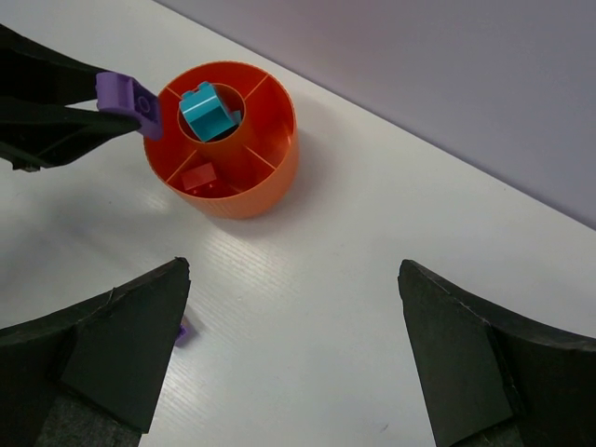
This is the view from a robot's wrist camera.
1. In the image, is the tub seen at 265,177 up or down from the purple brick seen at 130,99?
down
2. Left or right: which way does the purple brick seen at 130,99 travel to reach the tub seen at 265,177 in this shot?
right
